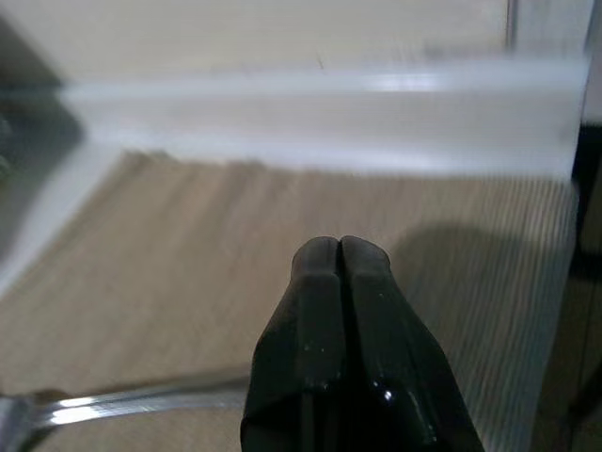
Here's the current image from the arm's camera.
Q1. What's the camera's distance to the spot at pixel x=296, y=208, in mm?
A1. 156 millimeters.

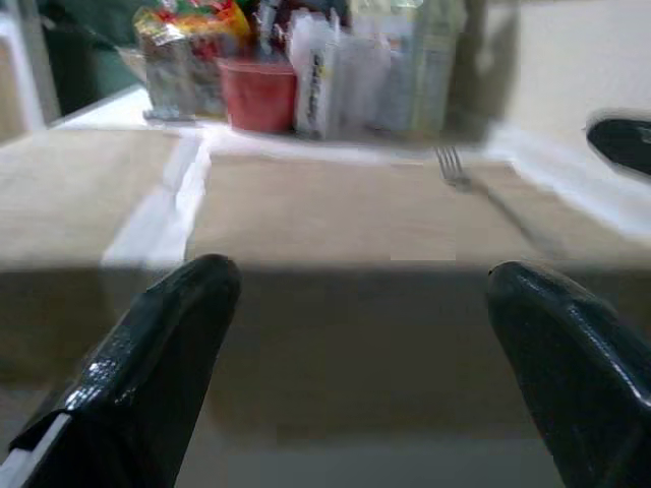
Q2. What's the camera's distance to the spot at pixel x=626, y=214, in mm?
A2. 333 millimeters.

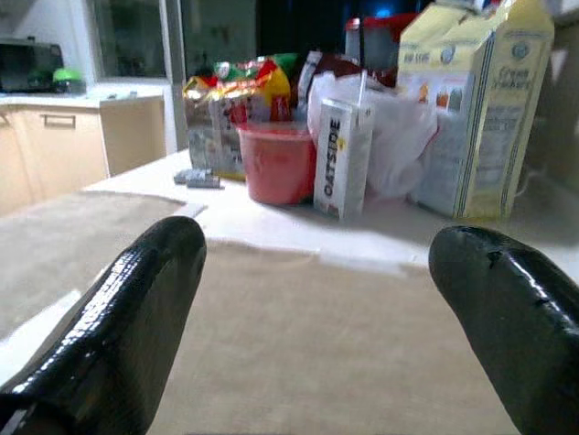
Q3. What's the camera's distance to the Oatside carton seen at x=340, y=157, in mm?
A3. 361 millimeters.

